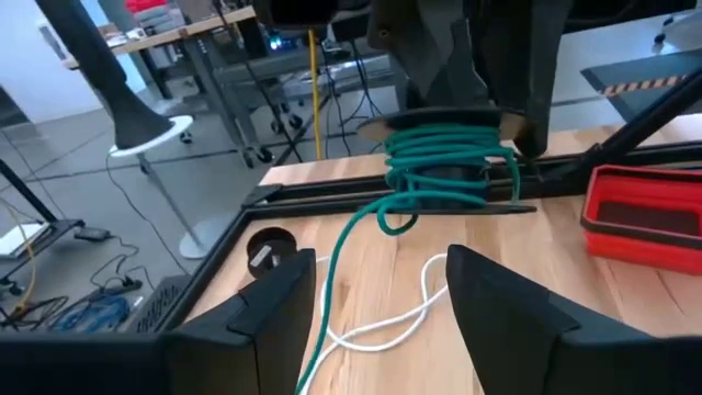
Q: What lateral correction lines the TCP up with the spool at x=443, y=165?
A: right by 2.0 cm
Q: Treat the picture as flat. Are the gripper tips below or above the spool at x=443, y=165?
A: below
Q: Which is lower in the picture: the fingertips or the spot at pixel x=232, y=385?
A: the spot at pixel x=232, y=385
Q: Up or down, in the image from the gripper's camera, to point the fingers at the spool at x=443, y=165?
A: up
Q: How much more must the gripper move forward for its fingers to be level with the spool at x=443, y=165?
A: ~1.9 cm
